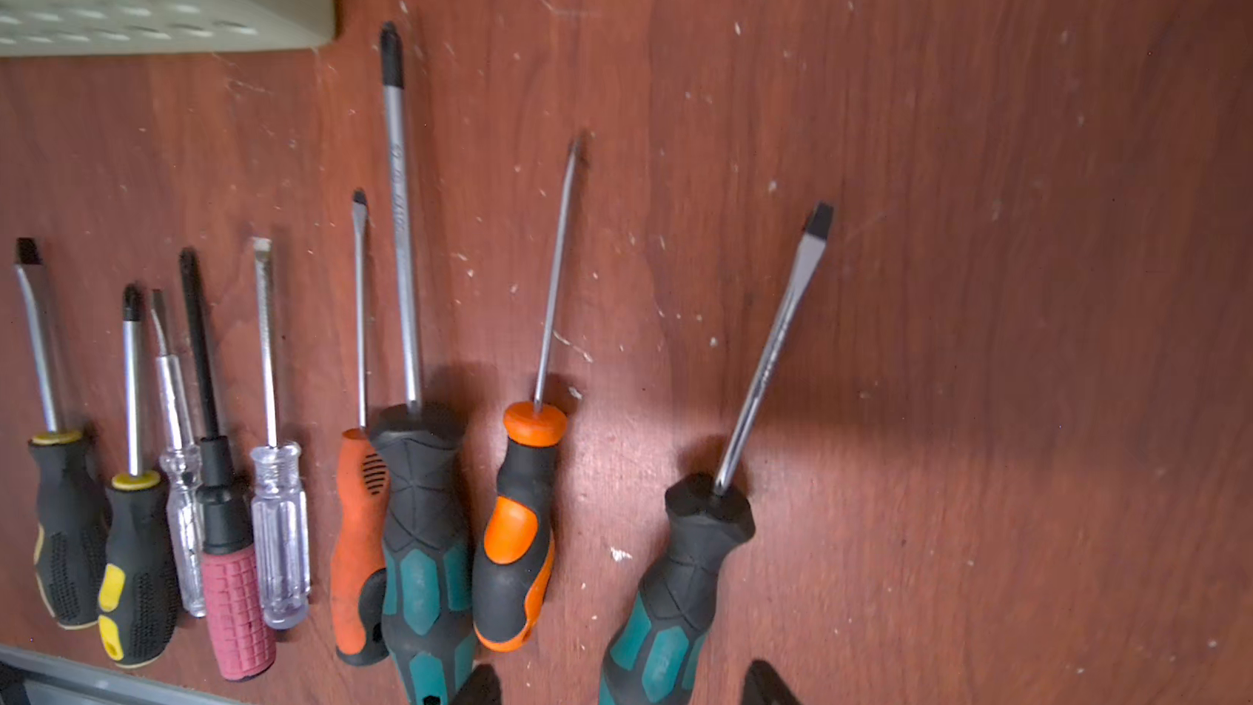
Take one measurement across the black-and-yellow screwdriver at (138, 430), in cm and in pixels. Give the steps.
Physical size ≈ 15.4 cm
Edges: (138, 289), (138, 666)
Size in the image = 666 − 289 = 377 px
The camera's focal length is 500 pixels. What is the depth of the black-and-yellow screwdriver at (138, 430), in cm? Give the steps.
Distance = focal length × physical size ÷ size in the image = 500 × 15.4 ÷ 377 = 20.4 cm
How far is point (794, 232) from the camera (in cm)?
13.5
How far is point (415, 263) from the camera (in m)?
0.16
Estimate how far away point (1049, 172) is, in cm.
12.0
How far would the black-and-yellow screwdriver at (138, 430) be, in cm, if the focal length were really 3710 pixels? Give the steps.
Distance = focal length × physical size ÷ size in the image = 3710 × 15.4 ÷ 377 = 151.5 cm
